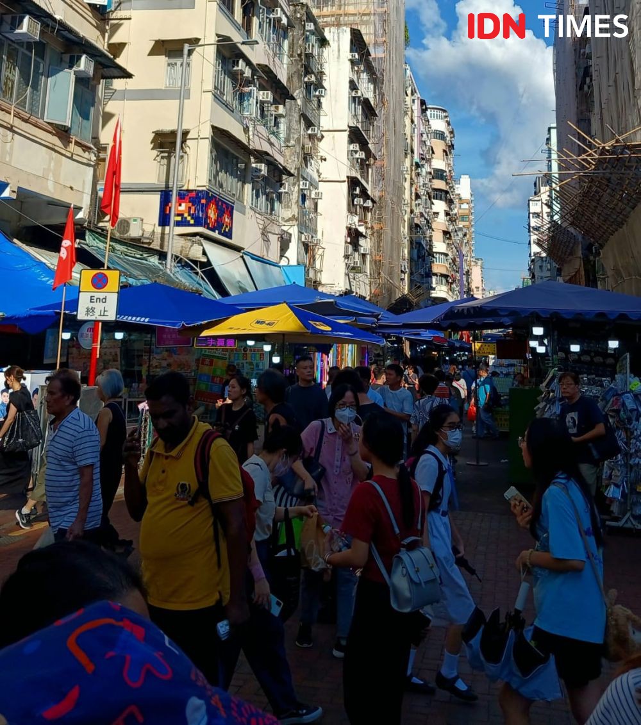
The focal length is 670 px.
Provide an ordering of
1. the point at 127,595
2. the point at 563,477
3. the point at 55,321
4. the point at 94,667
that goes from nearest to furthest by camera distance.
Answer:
the point at 94,667 → the point at 127,595 → the point at 563,477 → the point at 55,321

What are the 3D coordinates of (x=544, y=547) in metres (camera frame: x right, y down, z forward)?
(1.03, 0.85, 3.07)

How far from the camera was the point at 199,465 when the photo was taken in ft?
9.57

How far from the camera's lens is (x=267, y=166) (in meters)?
26.7

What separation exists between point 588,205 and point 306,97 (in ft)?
67.3

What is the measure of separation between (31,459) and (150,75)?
16790mm

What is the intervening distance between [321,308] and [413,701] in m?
10.0

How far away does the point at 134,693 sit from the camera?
0.92 meters

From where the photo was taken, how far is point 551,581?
9.82 ft

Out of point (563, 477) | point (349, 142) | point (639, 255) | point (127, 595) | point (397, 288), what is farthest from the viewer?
point (397, 288)

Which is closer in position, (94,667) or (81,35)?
(94,667)

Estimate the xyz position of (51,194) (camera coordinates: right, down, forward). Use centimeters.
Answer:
(-624, -390, 1554)

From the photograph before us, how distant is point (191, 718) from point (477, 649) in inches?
95.3

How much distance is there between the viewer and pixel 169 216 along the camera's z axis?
2083 cm

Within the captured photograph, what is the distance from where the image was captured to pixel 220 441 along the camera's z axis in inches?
117

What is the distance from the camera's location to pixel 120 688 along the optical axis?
916 mm

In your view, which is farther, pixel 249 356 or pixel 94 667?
pixel 249 356

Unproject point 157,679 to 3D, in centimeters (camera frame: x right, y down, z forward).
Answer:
(-23, 45, 95)

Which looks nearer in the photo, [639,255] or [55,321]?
[55,321]

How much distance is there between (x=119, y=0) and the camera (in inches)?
766

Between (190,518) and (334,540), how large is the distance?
55.7 inches

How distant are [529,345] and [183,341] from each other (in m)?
6.70

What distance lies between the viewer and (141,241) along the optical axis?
69.2 ft
